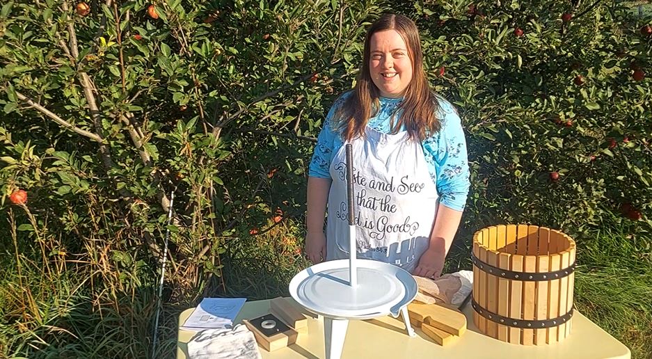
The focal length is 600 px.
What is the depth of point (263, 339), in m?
1.89
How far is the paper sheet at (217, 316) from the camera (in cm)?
211.9
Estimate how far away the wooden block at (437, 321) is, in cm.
194.7
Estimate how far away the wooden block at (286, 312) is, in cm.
202.5
